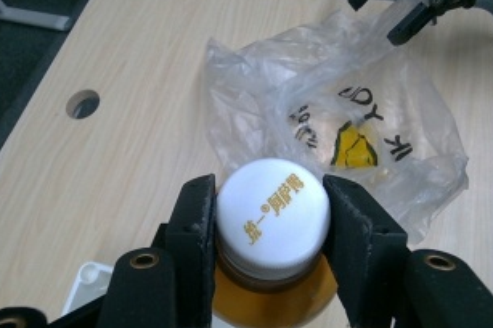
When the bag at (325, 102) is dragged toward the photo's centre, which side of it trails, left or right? Right
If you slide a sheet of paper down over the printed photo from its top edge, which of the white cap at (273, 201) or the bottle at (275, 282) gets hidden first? The white cap
